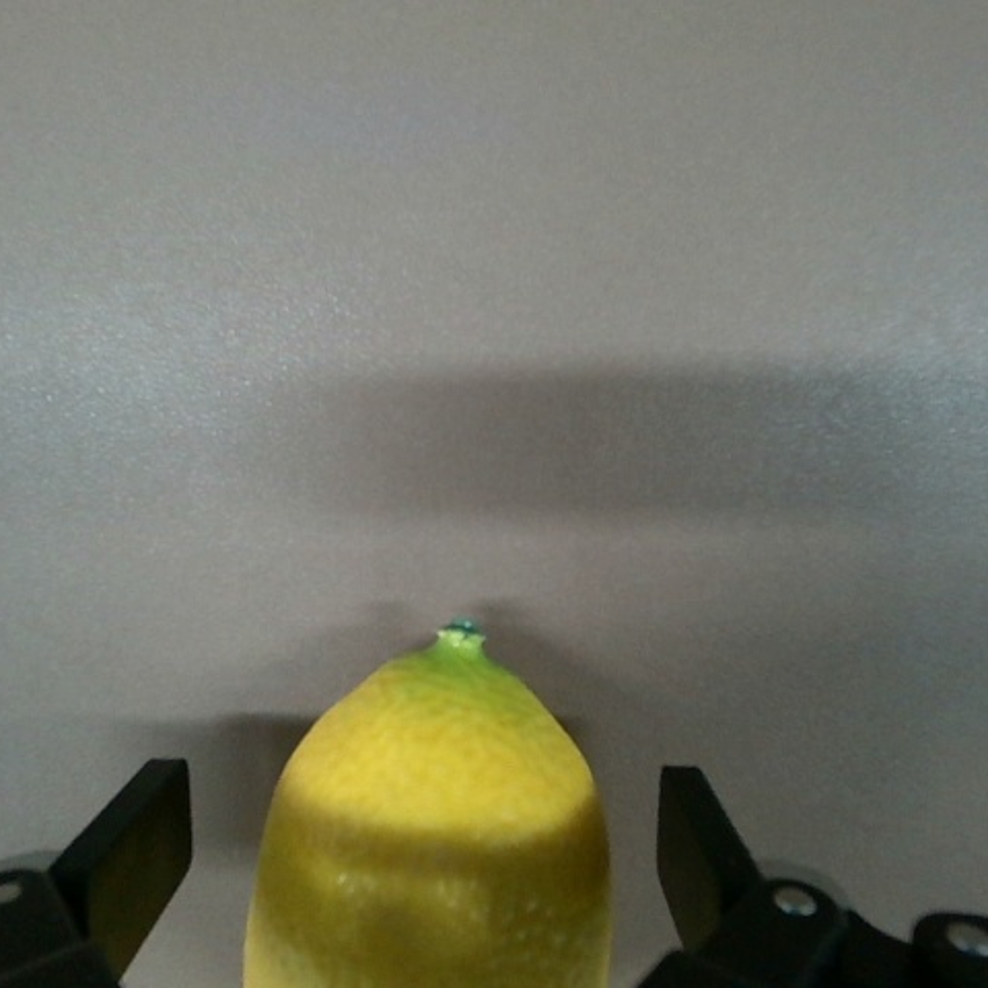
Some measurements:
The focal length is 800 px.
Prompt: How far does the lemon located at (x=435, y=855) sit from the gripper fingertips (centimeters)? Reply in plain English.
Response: Right now, the lemon located at (x=435, y=855) is 5.1 cm from the gripper tips.

